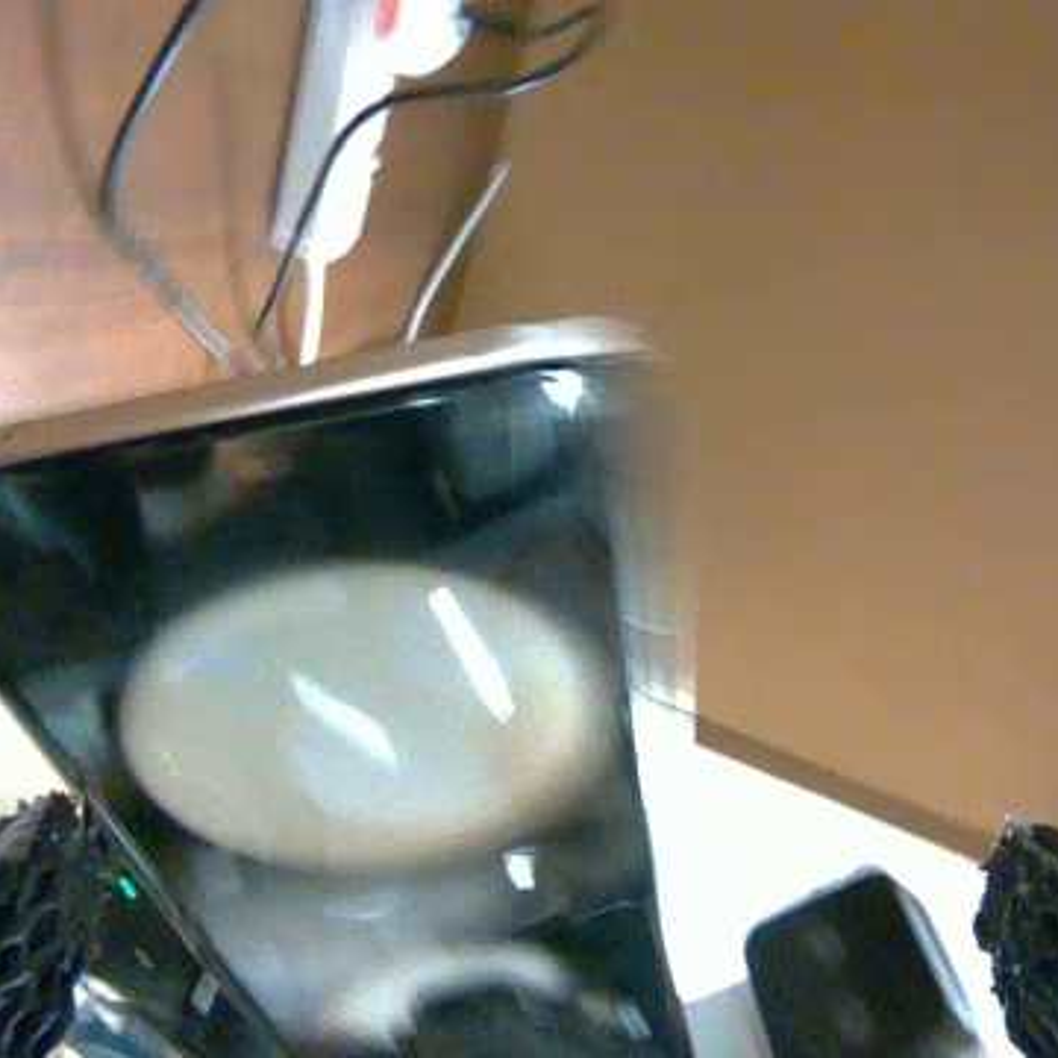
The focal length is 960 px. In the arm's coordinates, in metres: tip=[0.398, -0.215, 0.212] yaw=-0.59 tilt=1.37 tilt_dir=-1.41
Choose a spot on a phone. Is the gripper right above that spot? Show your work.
Phone: pixel (274, 577)
Where the gripper would land: (55, 702)
Error right in the image ~ 0.018 m
Error up in the image ~ 0.006 m
Image right, in the arm's axes = (cos(yaw), sin(yaw)) = (cos(-0.59), sin(-0.59)) = (0.831, -0.556)
Image up, in the arm's axes = (-sin(yaw), cos(yaw)) = (0.556, 0.831)
Move = error right * image right + error up * image up = 0.018 * (0.831, -0.556) + 0.006 * (0.556, 0.831) = (0.018, -0.005) m
Target = tip + move = (0.398, -0.215) + (0.018, -0.005) = (0.416, -0.220) m
Distance to move = sqrt(0.018**2 + (-0.005)**2) = 0.019 m
Lined up (within 0.02 m)? 0.019 < 0.02, so yes
